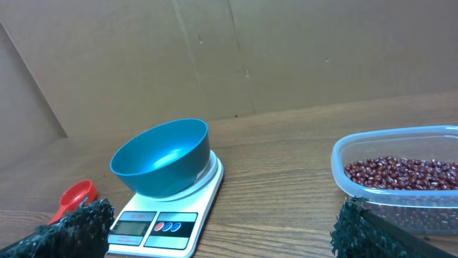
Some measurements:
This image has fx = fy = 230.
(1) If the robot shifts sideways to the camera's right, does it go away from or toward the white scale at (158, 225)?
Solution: away from
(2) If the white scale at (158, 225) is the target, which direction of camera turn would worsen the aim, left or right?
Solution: right
